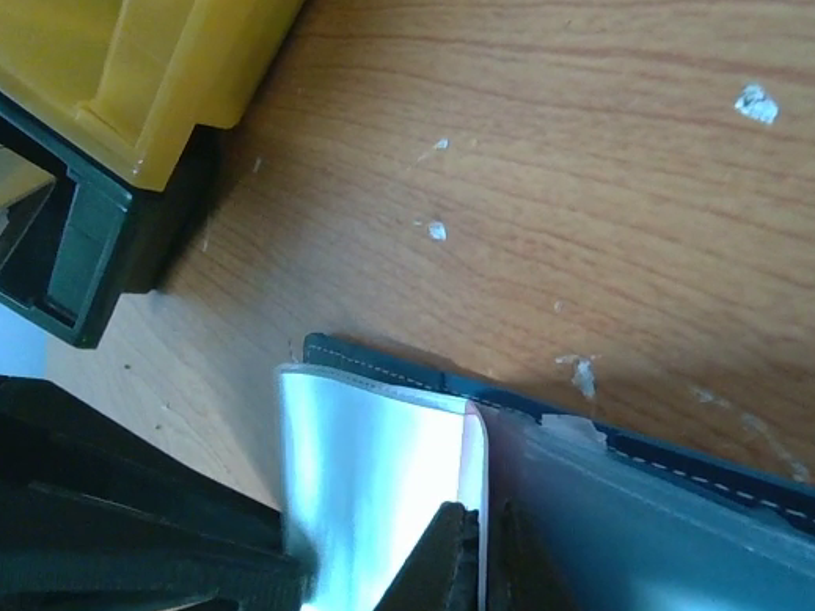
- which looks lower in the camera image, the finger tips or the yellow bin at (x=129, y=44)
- the finger tips
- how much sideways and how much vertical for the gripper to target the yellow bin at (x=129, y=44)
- left: 3.8 inches; up: 2.5 inches
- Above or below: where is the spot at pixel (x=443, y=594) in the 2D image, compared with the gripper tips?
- below
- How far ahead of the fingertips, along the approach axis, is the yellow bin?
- 4.1 inches
